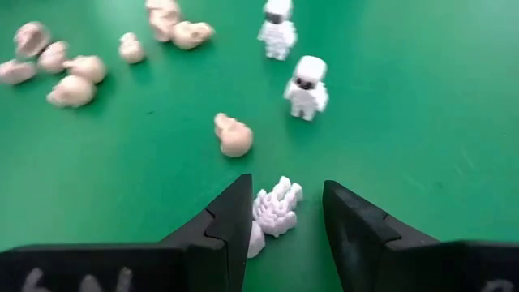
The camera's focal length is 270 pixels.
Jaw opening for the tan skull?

18 mm

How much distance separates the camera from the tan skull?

113 mm

